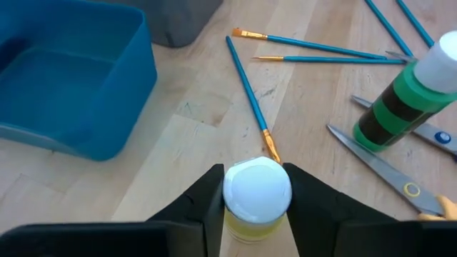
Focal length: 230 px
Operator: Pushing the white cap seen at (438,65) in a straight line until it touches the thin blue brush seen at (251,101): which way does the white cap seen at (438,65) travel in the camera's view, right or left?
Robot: left
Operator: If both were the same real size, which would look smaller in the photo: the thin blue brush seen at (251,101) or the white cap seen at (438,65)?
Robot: the thin blue brush
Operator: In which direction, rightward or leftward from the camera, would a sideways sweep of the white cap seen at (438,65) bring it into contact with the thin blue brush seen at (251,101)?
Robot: leftward
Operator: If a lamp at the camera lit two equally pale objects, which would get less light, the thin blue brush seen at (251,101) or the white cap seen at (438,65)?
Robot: the thin blue brush
